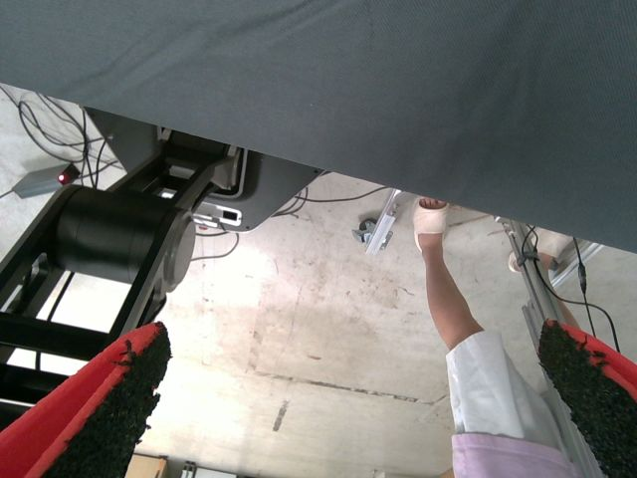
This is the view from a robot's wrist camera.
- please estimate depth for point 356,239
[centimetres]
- Approximately 139cm.
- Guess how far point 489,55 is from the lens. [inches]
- About 7in.
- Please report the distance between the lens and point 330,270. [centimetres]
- It's 151cm away.
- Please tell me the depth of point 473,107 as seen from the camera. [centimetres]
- It's 20cm away.
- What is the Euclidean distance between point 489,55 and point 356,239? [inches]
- ~47in
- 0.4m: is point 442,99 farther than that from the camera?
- No.
